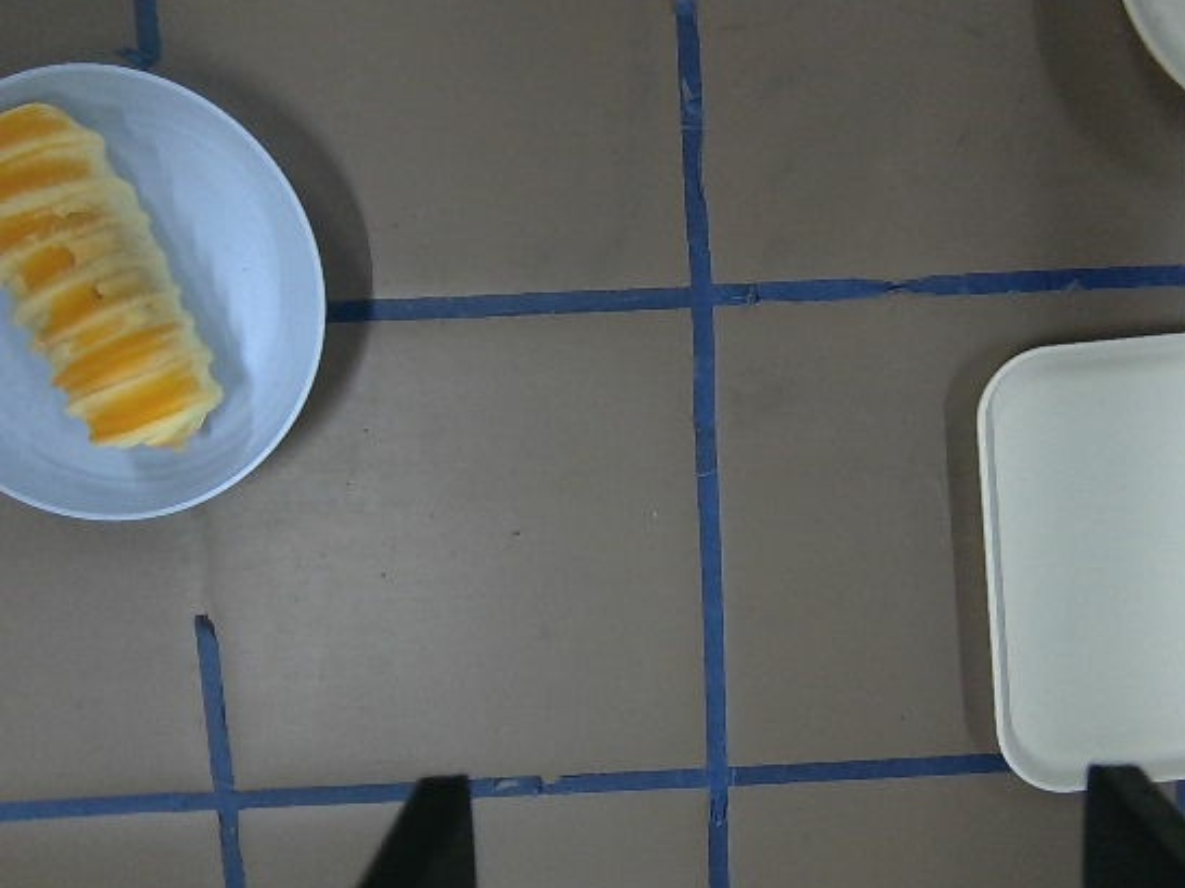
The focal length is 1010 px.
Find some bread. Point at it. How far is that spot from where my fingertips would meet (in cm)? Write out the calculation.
Where the fingertips would meet: pixel (771, 791), depth: about 16.0 cm
Bread: pixel (98, 278), depth: about 42.6 cm
Forward = object depth - fingertip depth = 42.6 - 16.0 = 26.6 cm
Right of the fingertips: about -26.5 cm
Down from the fingertips: about -12.1 cm
Straight-line distance = sqrt(forward^2 + right^2 + down^2) = sqrt(26.6^2 + (-26.5)^2 + (-12.1)^2) = 39.4 cm
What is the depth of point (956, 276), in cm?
47.5
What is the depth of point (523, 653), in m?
0.496
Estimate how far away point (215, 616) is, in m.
0.492
